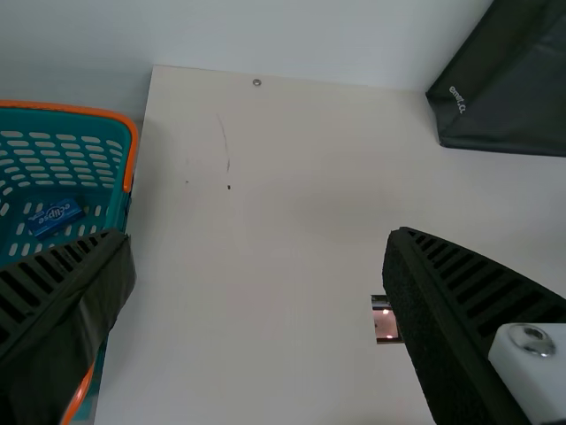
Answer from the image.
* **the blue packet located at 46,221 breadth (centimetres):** 4.1
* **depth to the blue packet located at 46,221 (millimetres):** 525
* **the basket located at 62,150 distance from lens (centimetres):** 49.7
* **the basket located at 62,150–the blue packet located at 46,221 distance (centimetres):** 11.6
